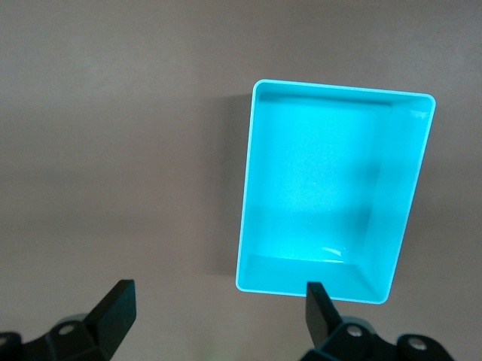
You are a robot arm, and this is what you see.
To reach the bin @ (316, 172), how far do I go left or right, up or down, forward or back (cm)?
=> I'd say 12.9 centimetres to the right, 4.0 centimetres up and 29.6 centimetres forward.
